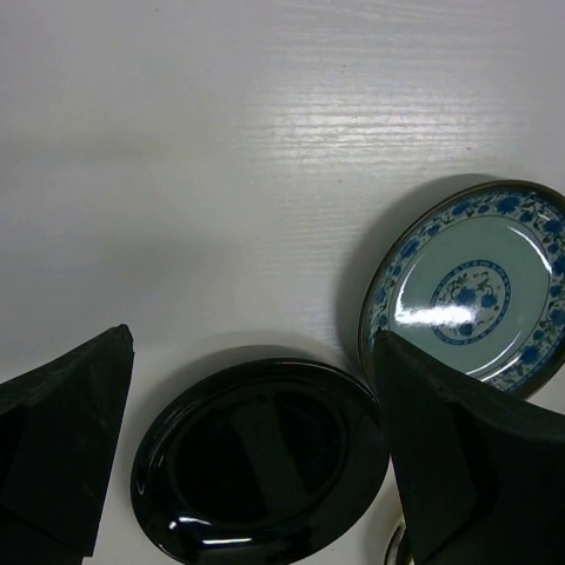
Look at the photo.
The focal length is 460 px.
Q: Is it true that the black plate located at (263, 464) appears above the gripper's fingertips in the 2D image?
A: no
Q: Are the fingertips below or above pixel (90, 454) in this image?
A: above
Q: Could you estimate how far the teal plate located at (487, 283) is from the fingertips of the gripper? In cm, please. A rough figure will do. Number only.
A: 18
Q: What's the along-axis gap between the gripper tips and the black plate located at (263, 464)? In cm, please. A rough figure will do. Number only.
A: 1
